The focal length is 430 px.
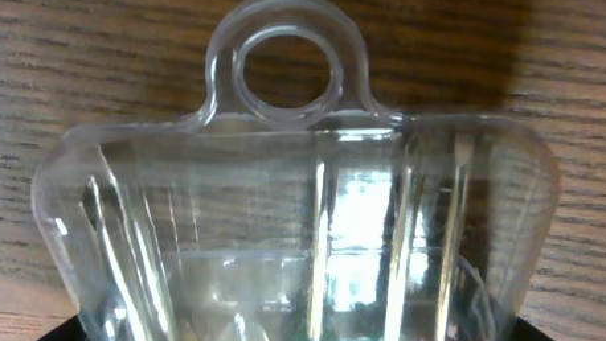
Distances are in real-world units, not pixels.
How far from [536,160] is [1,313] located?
0.392 ft

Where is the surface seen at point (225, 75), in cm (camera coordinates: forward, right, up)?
(6.7, -1.2, 1.5)

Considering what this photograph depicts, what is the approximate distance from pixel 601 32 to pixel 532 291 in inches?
2.28

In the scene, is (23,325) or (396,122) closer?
(396,122)

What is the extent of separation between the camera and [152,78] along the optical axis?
0.067 metres

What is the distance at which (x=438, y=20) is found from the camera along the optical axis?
0.207ft

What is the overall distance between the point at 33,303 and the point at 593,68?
120mm

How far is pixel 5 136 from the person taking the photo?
0.072m

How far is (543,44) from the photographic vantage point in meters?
0.066

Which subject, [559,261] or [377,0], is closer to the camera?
[377,0]

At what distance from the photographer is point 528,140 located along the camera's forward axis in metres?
0.076

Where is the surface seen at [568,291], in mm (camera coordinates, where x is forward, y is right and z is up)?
(97, 59, -27)

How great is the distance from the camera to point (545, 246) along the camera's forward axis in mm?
90

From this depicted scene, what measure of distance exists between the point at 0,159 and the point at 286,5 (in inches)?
2.28

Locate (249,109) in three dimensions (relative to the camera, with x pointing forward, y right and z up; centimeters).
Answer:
(7.0, -0.9, 1.0)

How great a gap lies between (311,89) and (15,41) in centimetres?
4.6

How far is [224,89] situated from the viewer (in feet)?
0.224

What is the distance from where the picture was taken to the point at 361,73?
0.067m

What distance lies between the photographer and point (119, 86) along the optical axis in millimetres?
68

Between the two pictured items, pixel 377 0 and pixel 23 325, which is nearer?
pixel 377 0

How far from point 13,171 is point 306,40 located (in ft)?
0.191
